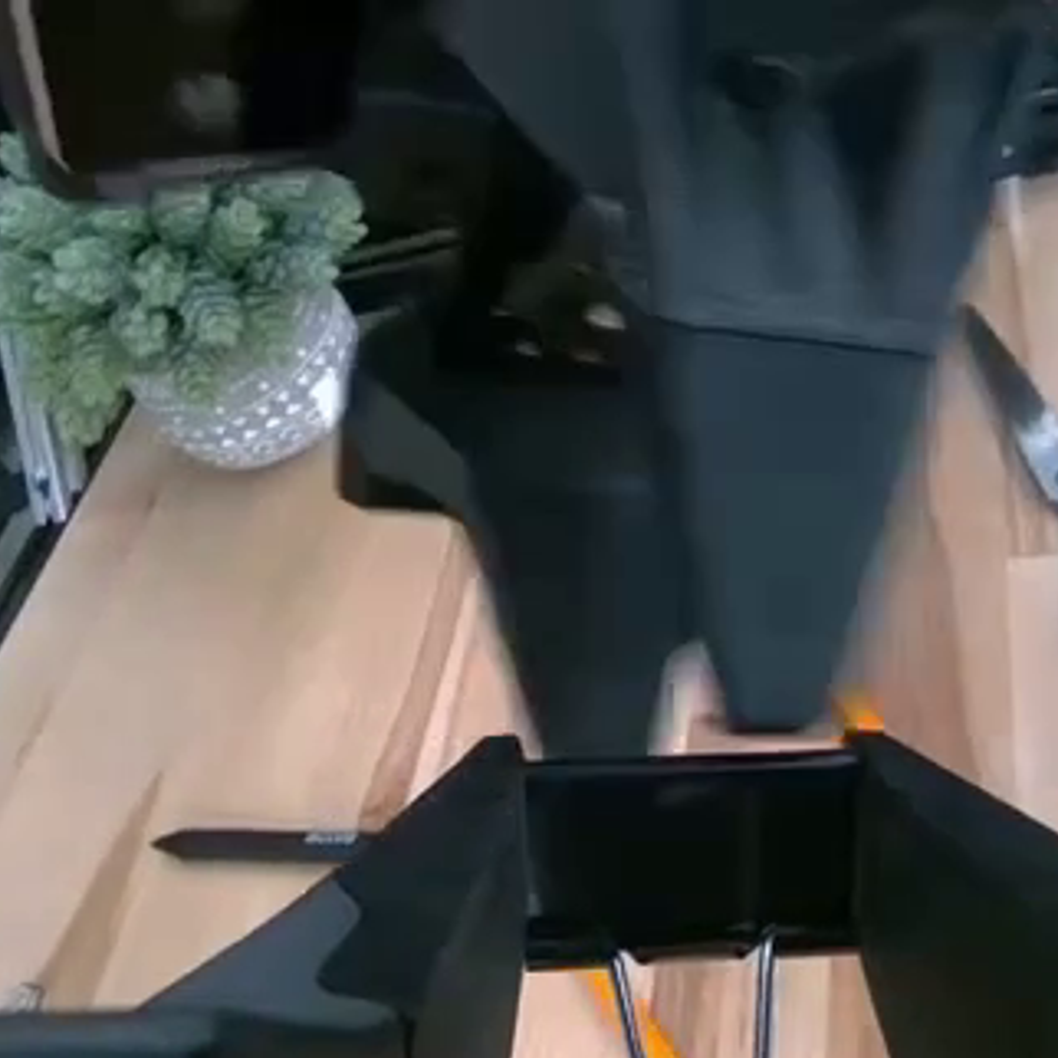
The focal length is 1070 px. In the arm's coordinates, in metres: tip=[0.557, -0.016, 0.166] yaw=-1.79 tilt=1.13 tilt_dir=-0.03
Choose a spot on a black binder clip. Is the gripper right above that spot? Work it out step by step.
Black binder clip: at (688, 846)
Where the gripper would land: (689, 773)
Gap right in the image: about 0.000 m
Gap up in the image: about -0.010 m
Image right, in the arm's axes = (cos(yaw), sin(yaw)) = (cos(-1.79), sin(-1.79)) = (-0.217, -0.976)
Image up, in the arm's axes = (-sin(yaw), cos(yaw)) = (0.976, -0.217)
Move = gap right * image right + gap up * image up = 0.000 * (-0.217, -0.976) + (-0.010) * (0.976, -0.217) = (-0.010, 0.002) m
Target = tip + move = (0.557, -0.016) + (-0.010, 0.002) = (0.547, -0.014) m
Length of the move = sqrt((-0.010)^2 + 0.002^2) = 0.010 m
Lined up (within 0.02 m)? 0.010 < 0.02, so yes
